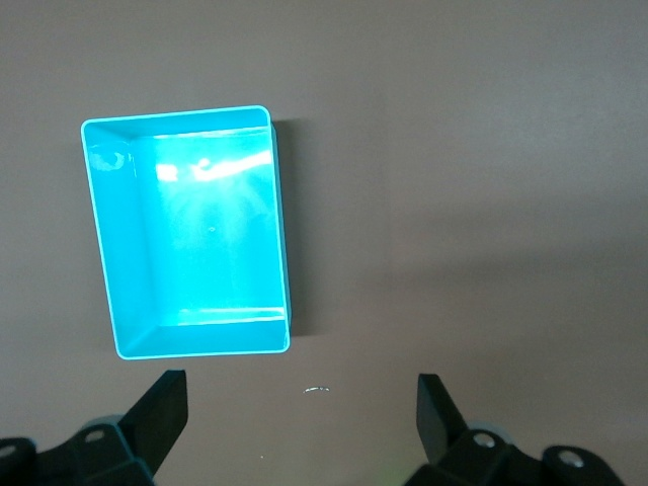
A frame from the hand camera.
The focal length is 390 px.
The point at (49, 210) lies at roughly 60.4 centimetres from the camera.
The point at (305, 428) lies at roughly 66.6 centimetres from the camera.
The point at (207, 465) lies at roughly 68.5 centimetres from the camera.
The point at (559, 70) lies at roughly 54.8 centimetres from the camera.
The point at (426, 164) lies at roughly 57.8 centimetres from the camera.
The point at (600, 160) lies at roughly 57.1 centimetres from the camera.
